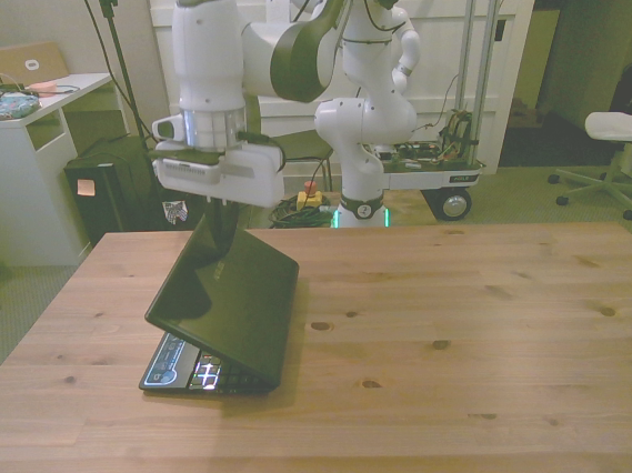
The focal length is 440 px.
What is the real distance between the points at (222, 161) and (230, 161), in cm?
1.3
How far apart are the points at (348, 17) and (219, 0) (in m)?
0.233
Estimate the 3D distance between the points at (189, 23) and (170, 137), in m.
0.148
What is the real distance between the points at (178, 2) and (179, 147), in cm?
17.3
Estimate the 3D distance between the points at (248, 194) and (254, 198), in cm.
1.1
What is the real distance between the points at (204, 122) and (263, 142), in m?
0.078
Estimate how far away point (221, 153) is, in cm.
58.5
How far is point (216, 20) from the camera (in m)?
0.502
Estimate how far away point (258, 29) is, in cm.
57.1
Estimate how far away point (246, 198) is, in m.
0.605
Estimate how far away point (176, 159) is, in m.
0.631
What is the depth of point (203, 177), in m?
0.620
